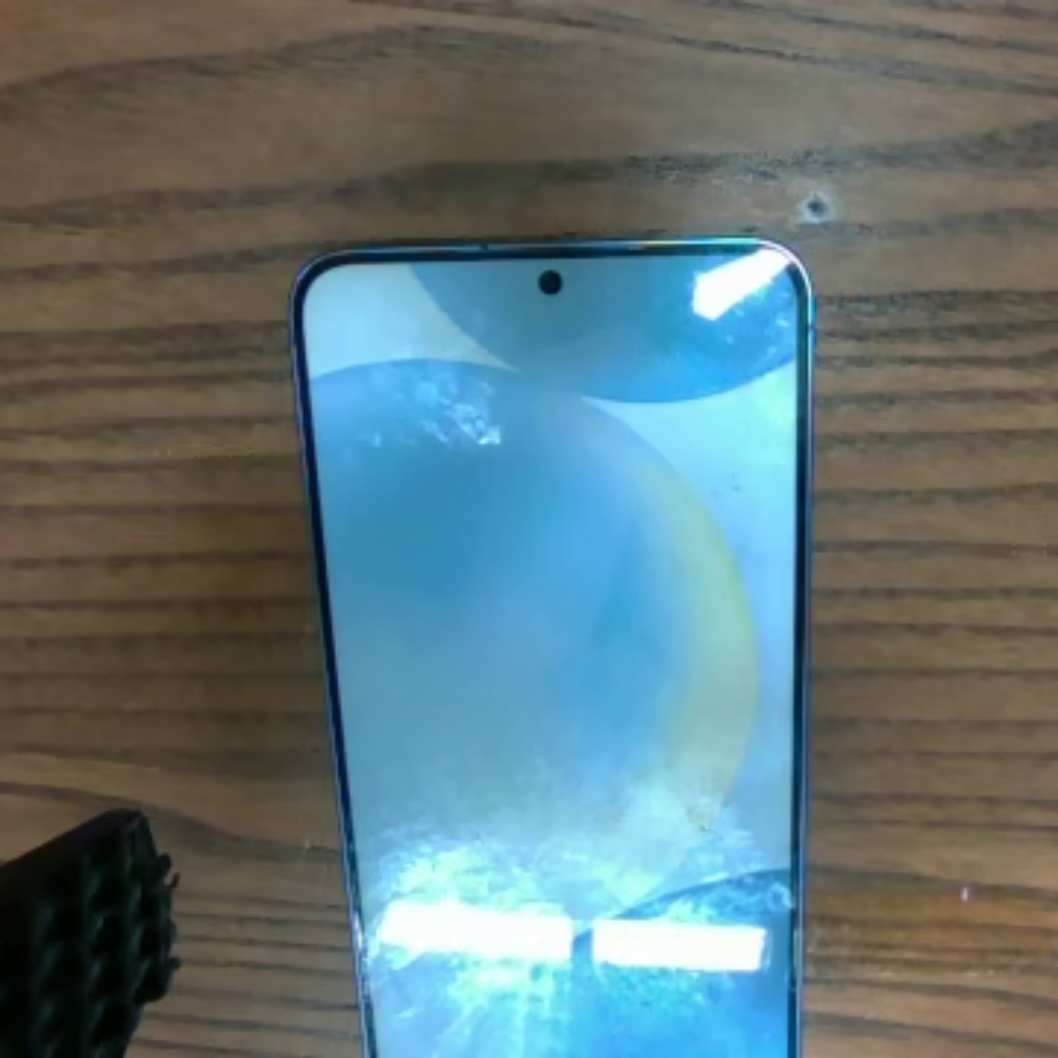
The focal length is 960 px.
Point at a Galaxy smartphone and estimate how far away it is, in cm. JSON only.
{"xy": [556, 677], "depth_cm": 14.9}
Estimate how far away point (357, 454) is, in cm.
14.0
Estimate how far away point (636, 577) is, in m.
0.146
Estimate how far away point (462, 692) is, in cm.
14.8
